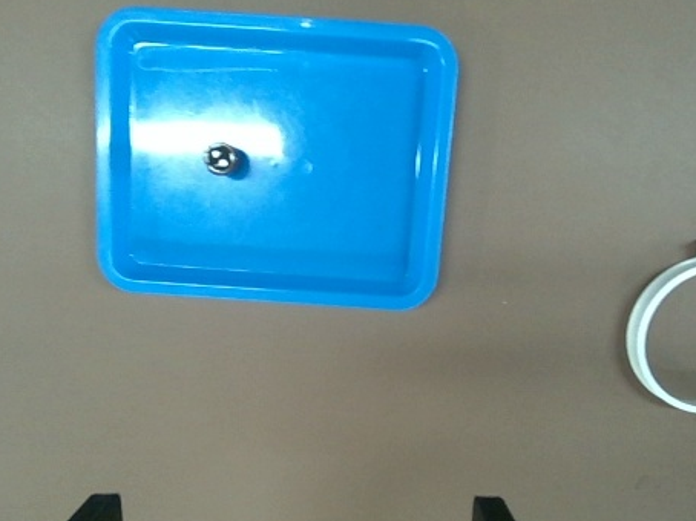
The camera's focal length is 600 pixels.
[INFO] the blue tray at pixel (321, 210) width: 13.1 inches
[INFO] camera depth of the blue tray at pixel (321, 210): 23.4 inches
